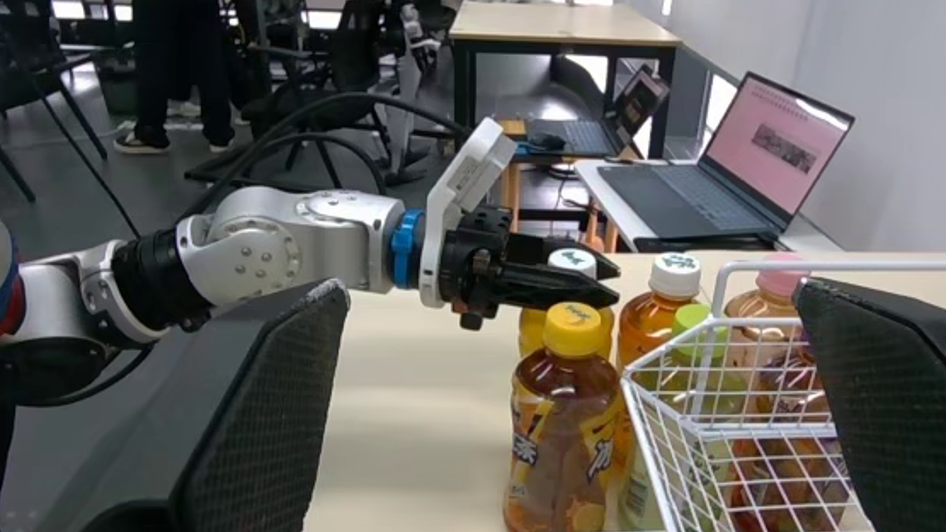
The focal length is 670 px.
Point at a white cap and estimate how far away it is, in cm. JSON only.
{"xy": [676, 272], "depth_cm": 39.1}
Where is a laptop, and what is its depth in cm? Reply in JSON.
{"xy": [778, 136], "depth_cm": 116.4}
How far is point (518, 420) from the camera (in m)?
0.365
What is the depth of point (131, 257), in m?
0.375
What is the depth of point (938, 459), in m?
0.071
